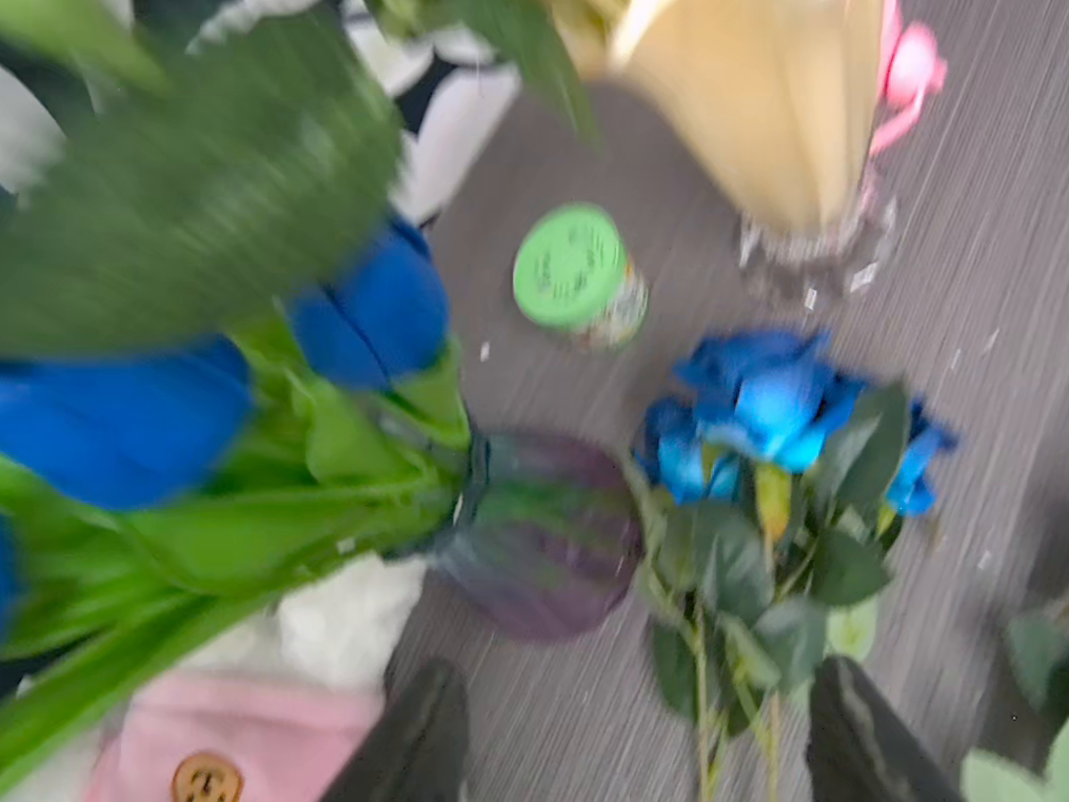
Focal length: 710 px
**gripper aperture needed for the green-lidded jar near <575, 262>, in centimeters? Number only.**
6.7

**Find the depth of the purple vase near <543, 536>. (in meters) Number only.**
0.304

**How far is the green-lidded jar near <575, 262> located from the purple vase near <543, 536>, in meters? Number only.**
0.150

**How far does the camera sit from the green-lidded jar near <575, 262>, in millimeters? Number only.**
399

